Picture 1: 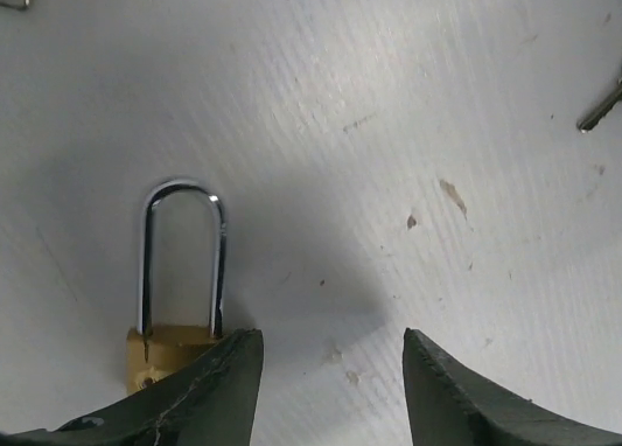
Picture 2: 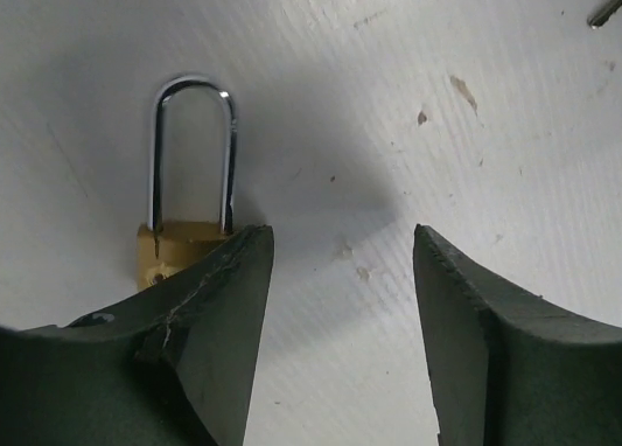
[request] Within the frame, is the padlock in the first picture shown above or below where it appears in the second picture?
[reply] below
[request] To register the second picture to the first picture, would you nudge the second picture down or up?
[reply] down
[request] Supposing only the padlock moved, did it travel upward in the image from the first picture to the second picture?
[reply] yes
